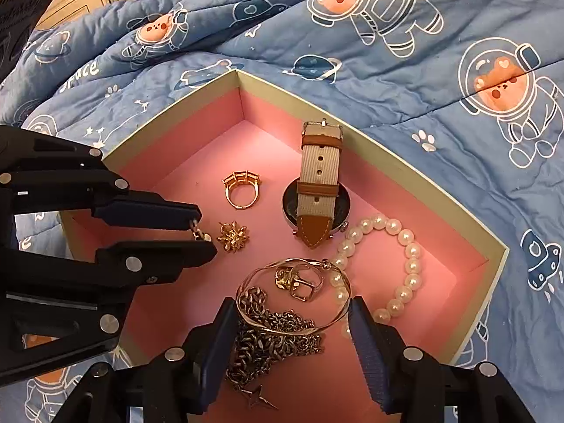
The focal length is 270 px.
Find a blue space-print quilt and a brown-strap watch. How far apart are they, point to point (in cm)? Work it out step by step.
Blue space-print quilt: pixel (492, 68), depth ≈ 12.8 cm
Brown-strap watch: pixel (318, 184), depth ≈ 11.1 cm
Difference across the image ≈ 17.1 cm
Depth difference = 12.8 - 11.1 = 1.7 cm
Total distance = √(difference across the image² + depth difference²) = √(17.1² + 1.7²) = 17.2 cm
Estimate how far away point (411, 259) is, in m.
0.143
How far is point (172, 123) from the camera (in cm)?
15.0
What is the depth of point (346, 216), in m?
0.151
